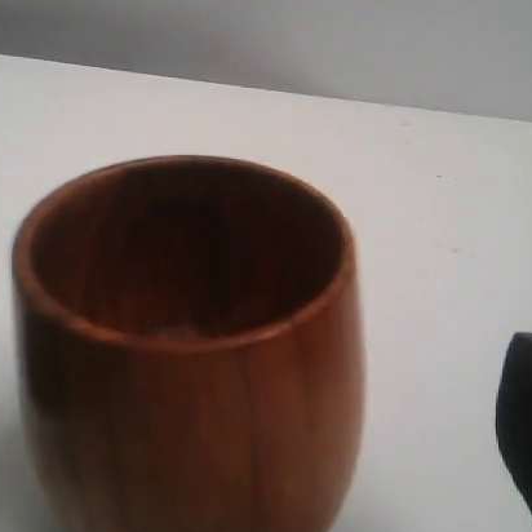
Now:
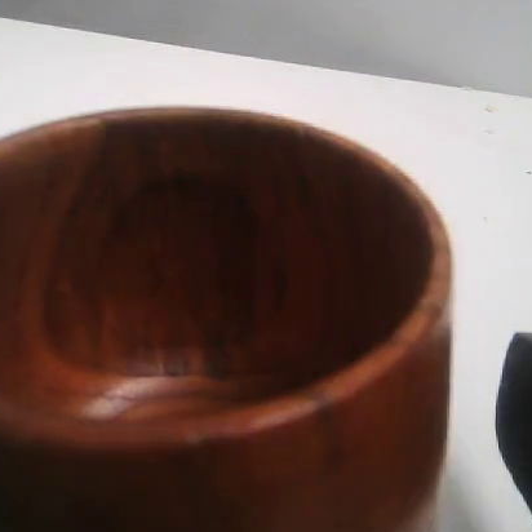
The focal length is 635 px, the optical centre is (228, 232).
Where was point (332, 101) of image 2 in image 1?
[284, 117]
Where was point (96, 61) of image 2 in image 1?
[72, 86]
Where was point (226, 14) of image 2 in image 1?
[186, 40]
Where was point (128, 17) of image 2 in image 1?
[95, 42]
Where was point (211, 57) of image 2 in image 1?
[174, 79]
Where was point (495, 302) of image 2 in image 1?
[421, 280]
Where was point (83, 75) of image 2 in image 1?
[62, 100]
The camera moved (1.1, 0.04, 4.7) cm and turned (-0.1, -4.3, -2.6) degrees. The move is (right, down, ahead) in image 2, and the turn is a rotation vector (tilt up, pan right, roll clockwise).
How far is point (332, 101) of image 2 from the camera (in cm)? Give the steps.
In image 1: (284, 117)
Lens distortion: small
With the camera's turn undone = (284, 117) rotated by (0.1, 4.3, 2.6) degrees = (338, 118)
Disparity in y = 118 - 101 = 17 px
Pixels from centre = 118 - 232 = -114 px
Depth = (focal length * move down - pixels from centre * move ahead) / disparity = (635 * 0.04 - (-114) * 4.7) / 17 = (25.4 - (-535.8)) / 17 = 561.2 / 17 = 33.0 cm
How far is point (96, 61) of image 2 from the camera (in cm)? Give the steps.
In image 1: (72, 86)
Lens distortion: small
With the camera's turn undone = (72, 86) rotated by (0.1, 4.3, 2.6) degrees = (128, 81)
Disparity in x = 128 - 96 = 32 px
Pixels from centre = 128 - 228 = -100 px
Depth = (focal length * move right - pixels from centre * move ahead) / disparity = (635 * 1.1 - (-100) * 4.7) / 32 = (698.5 - (-470)) / 32 = 1168.5 / 32 = 36.5 cm
